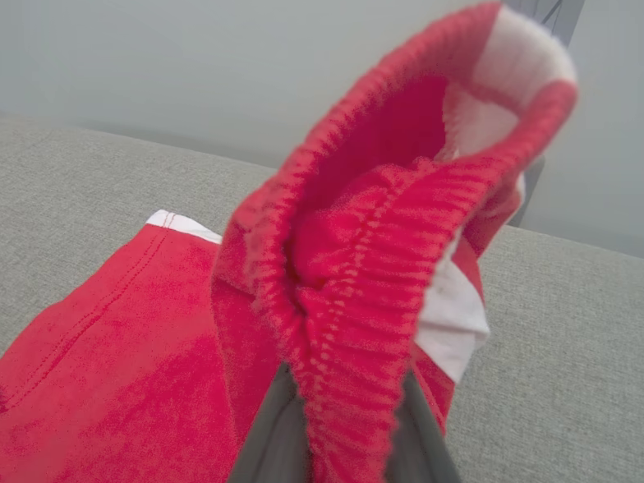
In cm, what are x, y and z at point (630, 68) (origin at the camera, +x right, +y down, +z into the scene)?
(29.8, -16.8, 37.1)

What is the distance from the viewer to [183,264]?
0.808 feet

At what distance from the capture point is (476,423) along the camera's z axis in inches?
7.04

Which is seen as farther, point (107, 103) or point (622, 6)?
point (107, 103)

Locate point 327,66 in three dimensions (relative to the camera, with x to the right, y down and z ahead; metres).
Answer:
(0.007, -0.215, 0.495)

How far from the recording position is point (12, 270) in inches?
10.23

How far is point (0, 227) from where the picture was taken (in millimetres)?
292

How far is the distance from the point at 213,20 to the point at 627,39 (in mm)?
459

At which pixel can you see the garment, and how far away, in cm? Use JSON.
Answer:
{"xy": [126, 373], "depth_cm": 20.1}

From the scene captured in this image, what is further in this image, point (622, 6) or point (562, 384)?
point (622, 6)

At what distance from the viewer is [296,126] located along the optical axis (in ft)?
1.900

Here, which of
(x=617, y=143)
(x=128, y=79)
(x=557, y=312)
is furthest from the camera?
(x=128, y=79)

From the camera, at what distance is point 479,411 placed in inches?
7.18

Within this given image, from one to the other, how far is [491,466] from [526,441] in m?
0.021

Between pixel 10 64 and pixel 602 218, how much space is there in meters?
0.998

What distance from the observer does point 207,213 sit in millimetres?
289

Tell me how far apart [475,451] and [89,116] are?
0.828 meters

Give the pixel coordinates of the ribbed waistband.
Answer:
[381, 273]

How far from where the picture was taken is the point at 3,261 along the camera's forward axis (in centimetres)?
26.7
